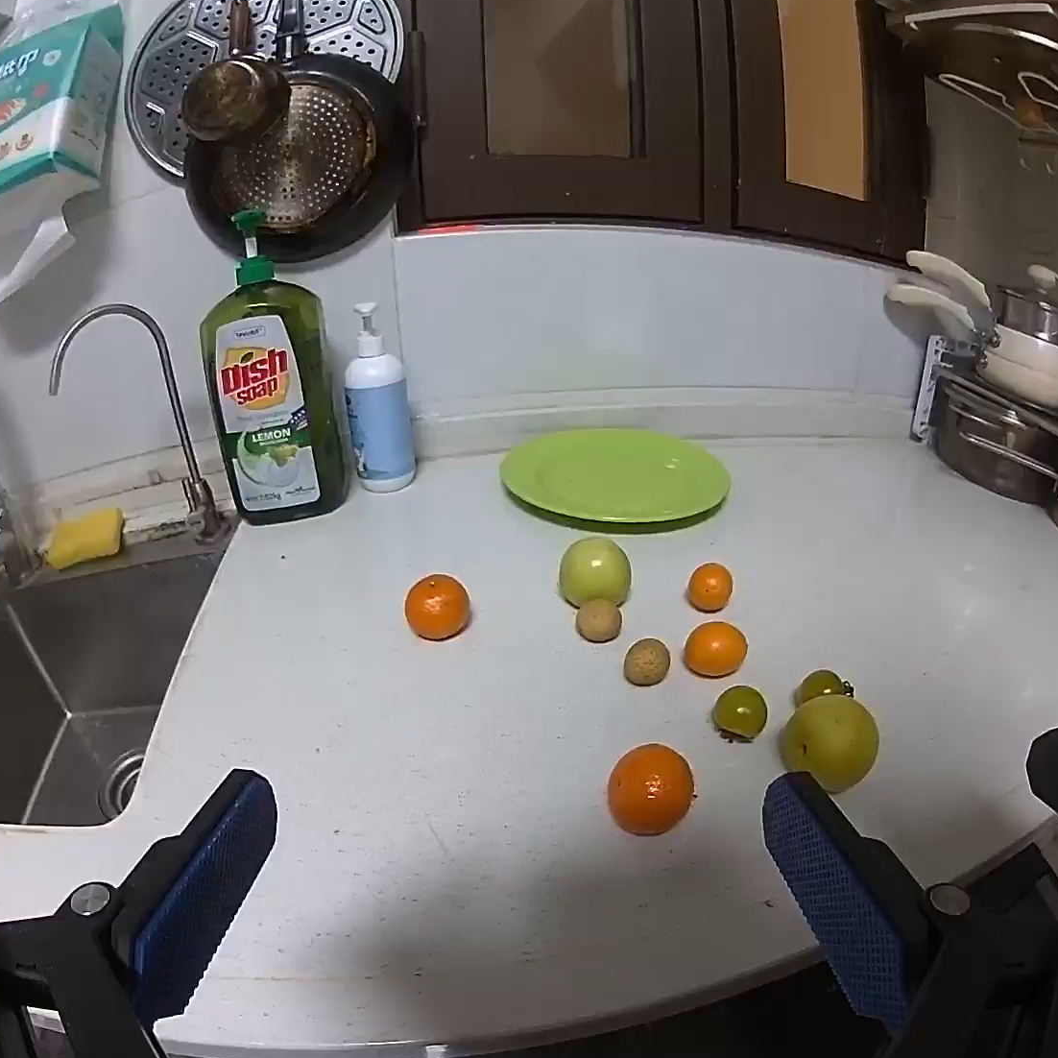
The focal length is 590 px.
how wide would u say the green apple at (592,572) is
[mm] 48 millimeters
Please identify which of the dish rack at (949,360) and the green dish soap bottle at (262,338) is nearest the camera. the green dish soap bottle
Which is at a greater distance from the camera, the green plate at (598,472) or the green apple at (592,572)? the green plate
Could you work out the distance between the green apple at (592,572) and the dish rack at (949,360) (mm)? 697 millimeters
